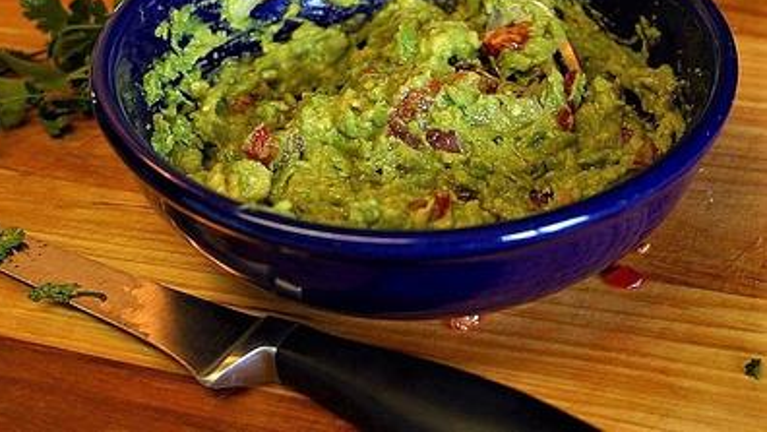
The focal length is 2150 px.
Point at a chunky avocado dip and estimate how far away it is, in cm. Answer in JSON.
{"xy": [403, 97], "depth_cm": 63.0}
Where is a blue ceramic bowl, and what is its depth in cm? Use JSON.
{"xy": [430, 252], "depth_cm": 53.8}
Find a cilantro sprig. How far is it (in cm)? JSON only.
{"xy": [37, 70], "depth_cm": 71.2}
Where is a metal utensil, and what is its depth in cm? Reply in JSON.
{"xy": [258, 341], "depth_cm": 57.8}
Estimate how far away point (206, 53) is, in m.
0.687
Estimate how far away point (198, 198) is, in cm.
55.8
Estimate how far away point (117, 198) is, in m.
0.668
